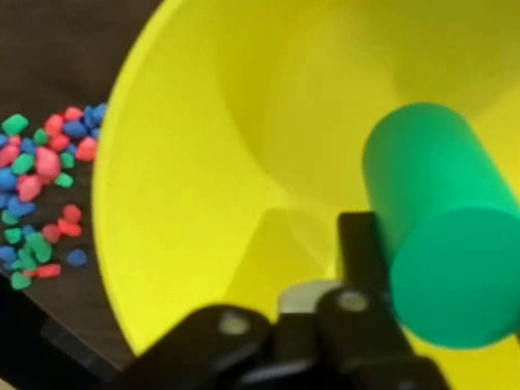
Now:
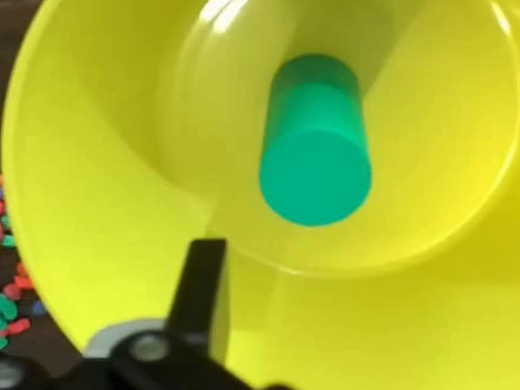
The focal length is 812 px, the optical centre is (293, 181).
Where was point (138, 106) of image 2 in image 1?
[254, 80]
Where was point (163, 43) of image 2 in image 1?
[302, 17]
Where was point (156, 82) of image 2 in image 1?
[280, 57]
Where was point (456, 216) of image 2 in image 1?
out of view
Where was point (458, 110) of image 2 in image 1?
out of view
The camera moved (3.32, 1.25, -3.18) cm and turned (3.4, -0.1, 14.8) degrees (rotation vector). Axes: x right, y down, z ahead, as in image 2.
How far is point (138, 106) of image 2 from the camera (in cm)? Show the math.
In image 1: (254, 80)
Lens distortion: small
Corrected for the turn = (254, 80) rotated by (-3.4, 0.1, -14.8) degrees = (237, 141)
Parallax in x = 237 - 138 = 99 px
Pixels from centre = 237 - 293 = -56 px
Depth = (focal length · move right - pixels from centre · move ahead) / parallax = (812 · 3.32 - (-56) · (-3.18)) / 99 = (2695.84 - 178.08) / 99 = 2517.76 / 99 = 25.4 cm
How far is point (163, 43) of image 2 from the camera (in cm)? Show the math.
In image 1: (302, 17)
Lens distortion: small
Corrected for the turn = (302, 17) rotated by (-3.4, 0.1, -14.8) degrees = (268, 69)
Parallax in x = 268 - 163 = 105 px
Pixels from centre = 268 - 293 = -25 px
Depth = (focal length · move right - pixels from centre · move ahead) / parallax = (812 · 3.32 - (-25) · (-3.18)) / 105 = (2695.84 - 79.5) / 105 = 2616.34 / 105 = 24.9 cm
